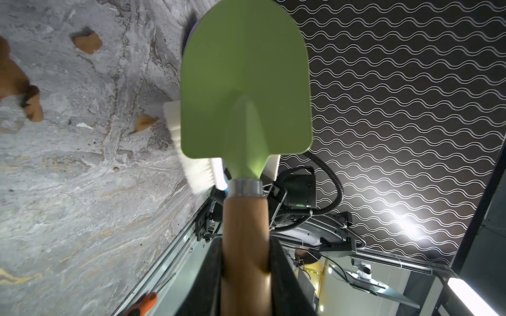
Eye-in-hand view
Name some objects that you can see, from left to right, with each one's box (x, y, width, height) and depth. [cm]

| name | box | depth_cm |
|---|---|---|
| brown clay piece | [73, 32, 30, 23] | 17.7 |
| brown clay piece | [130, 114, 29, 20] | 25.6 |

